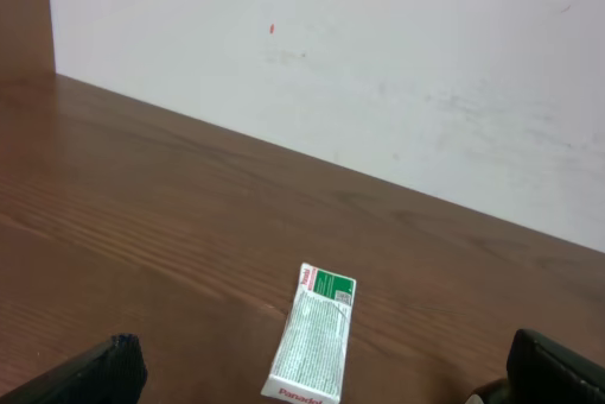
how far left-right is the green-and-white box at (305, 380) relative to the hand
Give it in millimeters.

left 8

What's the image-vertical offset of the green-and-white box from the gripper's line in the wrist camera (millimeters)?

down 135

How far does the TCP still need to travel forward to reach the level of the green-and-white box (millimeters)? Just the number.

106

